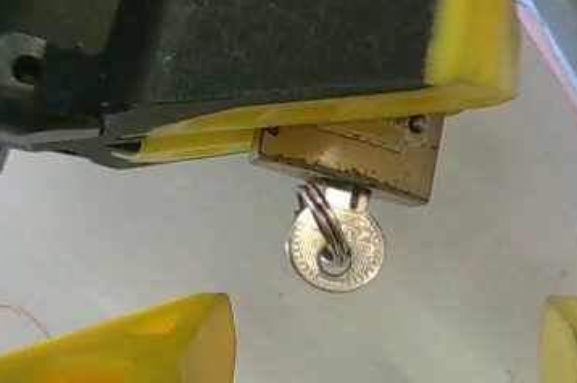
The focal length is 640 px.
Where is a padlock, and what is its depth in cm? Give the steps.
Location: (350, 163)
Endpoints: (283, 170), (437, 159)
Size in the image = √((437 - 283)² + (170 - 159)²) = 154 px
Actual size ≈ 2.5 cm
Depth = focal length × actual size / size in the image = 640 × 2.5 / 154 = 10.4 cm
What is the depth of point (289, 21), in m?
0.071
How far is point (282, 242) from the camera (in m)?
0.155
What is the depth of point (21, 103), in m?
0.063
